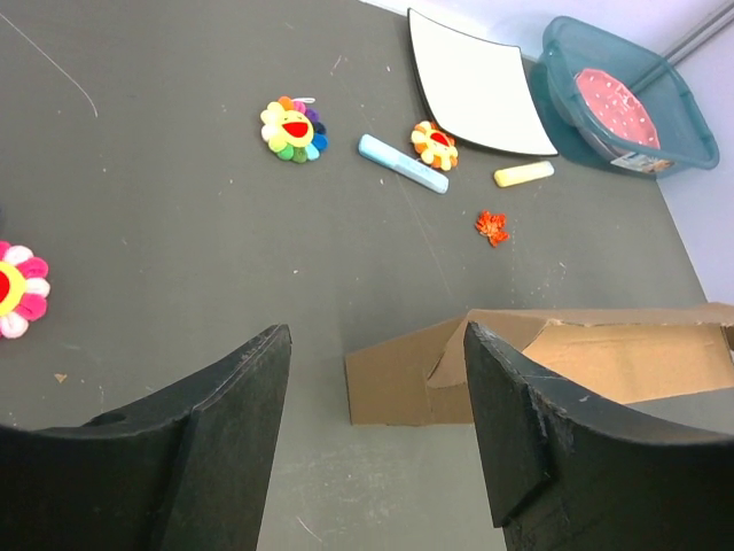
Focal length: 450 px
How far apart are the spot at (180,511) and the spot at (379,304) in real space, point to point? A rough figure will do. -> 38 cm.
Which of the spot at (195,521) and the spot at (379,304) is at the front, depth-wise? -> The spot at (195,521).
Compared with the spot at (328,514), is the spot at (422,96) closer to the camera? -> No.
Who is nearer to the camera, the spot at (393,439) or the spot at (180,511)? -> The spot at (180,511).
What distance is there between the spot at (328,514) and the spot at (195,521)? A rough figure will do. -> 31 cm.
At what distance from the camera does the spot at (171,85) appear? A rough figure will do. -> 44 cm.
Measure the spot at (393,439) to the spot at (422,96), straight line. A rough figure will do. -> 42 cm.
